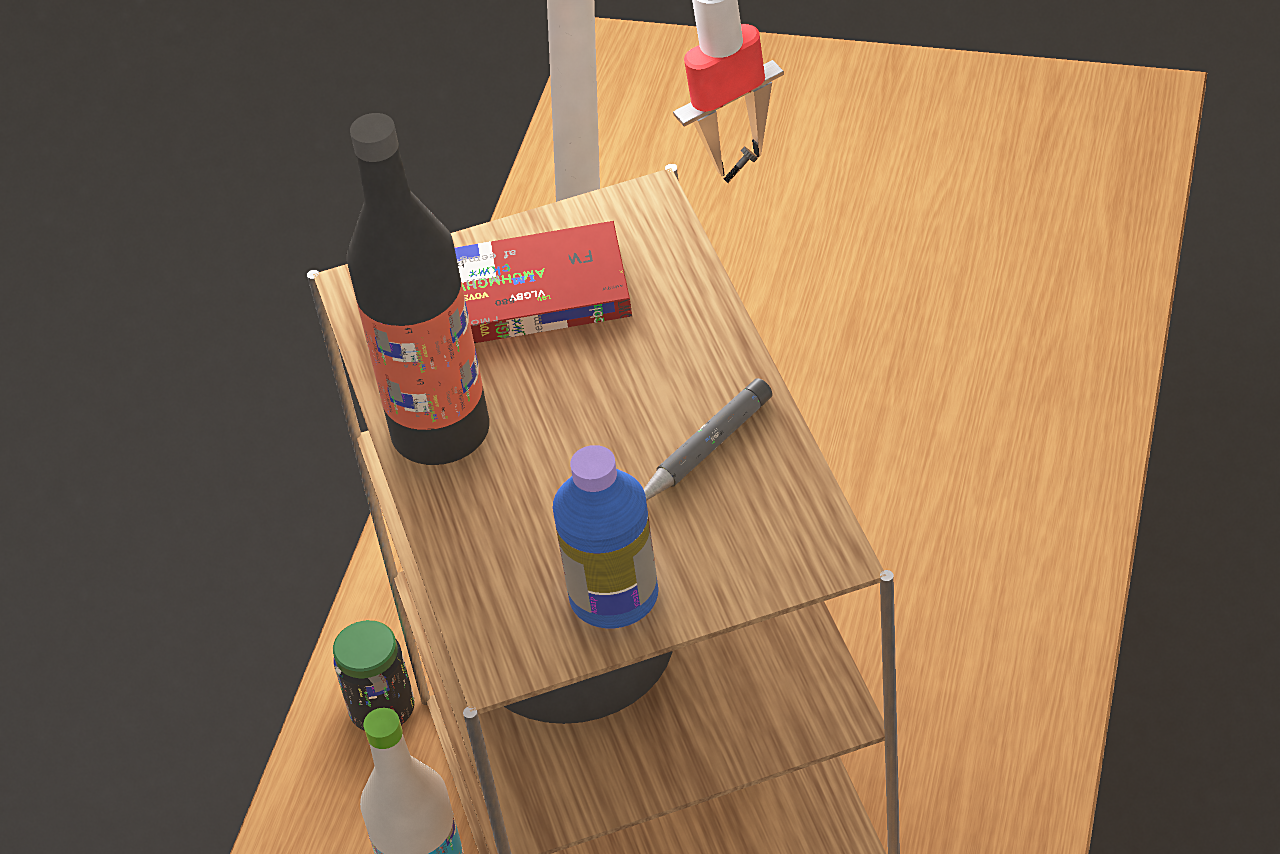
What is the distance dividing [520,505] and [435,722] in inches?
25.62

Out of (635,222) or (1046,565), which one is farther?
(1046,565)

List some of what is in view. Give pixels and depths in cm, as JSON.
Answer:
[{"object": "bottle", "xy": [404, 796], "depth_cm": 210.2}]

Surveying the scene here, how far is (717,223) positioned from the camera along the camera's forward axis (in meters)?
2.855

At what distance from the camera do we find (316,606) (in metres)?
3.548

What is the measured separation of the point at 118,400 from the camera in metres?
3.857

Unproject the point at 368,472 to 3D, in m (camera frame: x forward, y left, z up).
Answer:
(2.122, 0.233, -0.039)

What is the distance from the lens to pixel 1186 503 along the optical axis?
3530 mm

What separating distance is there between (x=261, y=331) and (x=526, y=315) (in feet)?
6.816

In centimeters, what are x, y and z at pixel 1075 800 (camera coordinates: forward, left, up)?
(229.8, -40.4, -34.7)

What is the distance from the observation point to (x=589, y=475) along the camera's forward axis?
1.643 meters

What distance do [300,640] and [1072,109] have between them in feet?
4.379

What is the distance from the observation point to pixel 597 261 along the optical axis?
1.951 m

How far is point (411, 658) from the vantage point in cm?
238.1

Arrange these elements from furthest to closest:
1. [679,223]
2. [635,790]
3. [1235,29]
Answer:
1. [1235,29]
2. [679,223]
3. [635,790]

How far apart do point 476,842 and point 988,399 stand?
74.2 cm

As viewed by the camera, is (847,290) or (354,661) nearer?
(354,661)

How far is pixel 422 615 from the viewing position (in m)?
2.007
